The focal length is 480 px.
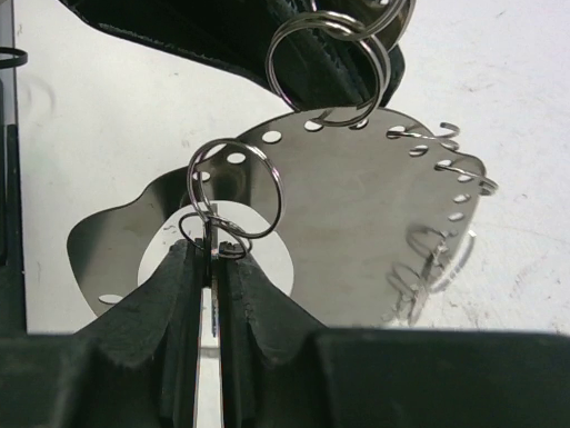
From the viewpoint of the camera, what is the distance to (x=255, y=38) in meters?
0.10

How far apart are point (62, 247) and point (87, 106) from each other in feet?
0.47

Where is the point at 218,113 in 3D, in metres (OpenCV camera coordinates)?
(-0.060, -0.090, 0.425)

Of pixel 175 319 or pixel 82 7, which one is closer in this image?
pixel 175 319

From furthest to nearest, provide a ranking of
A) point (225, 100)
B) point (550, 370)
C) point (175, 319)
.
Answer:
point (225, 100), point (175, 319), point (550, 370)

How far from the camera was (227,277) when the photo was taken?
0.12 meters

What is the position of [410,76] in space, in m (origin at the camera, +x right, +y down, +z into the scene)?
(0.119, -0.133, 0.480)

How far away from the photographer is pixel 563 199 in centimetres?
42.2

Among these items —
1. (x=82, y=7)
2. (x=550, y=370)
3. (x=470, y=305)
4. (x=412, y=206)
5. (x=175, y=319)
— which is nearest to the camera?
(x=550, y=370)

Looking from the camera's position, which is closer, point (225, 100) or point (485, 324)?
point (485, 324)

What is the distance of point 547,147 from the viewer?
0.45 metres

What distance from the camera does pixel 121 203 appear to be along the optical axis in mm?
365

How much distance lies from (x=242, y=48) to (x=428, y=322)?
28.7 cm

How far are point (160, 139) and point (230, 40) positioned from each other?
311 millimetres

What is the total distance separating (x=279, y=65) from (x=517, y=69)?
47.6 centimetres

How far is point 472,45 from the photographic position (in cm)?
51.7

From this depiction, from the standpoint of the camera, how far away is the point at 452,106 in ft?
1.53

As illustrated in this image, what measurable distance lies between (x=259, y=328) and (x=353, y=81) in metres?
0.05

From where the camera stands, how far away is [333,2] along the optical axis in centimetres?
9.3

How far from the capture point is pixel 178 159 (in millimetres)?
393

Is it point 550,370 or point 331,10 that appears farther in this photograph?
point 331,10

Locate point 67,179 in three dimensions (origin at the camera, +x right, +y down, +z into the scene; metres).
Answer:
(-0.176, -0.028, 0.370)

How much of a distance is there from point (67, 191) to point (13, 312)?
4.04 inches
